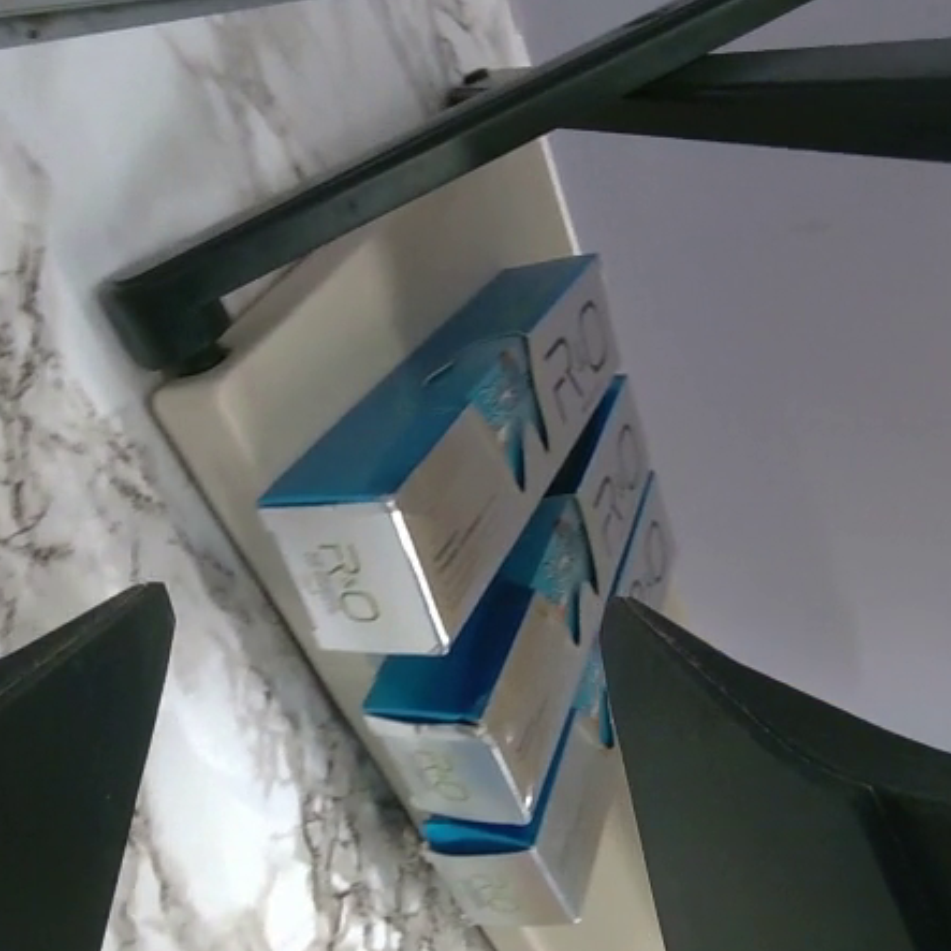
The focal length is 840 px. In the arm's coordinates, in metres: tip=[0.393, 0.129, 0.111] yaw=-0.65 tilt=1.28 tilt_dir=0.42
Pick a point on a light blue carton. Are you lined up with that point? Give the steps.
Light blue carton: pixel (398, 518)
Where the gripper would land if lowered straight down: (53, 618)
Offset right in the image ≈ 0.040 m
Offset up in the image ≈ 0.023 m
Image right, in the arm's axes = (cos(yaw), sin(yaw)) = (cos(-0.65), sin(-0.65)) = (0.796, -0.605)
Image up, in the arm's axes = (-sin(yaw), cos(yaw)) = (0.605, 0.796)
Move = offset right · image right + offset up · image up = 0.040 · (0.796, -0.605) + 0.023 · (0.605, 0.796) = (0.046, -0.006) m
New position = tip + move = (0.393, 0.129) + (0.046, -0.006) = (0.439, 0.123) m
Length of the move = √(0.046² + (-0.006)²) = 0.046 m
Lined up (within 0.02 m)? 0.046 ≥ 0.02, so no
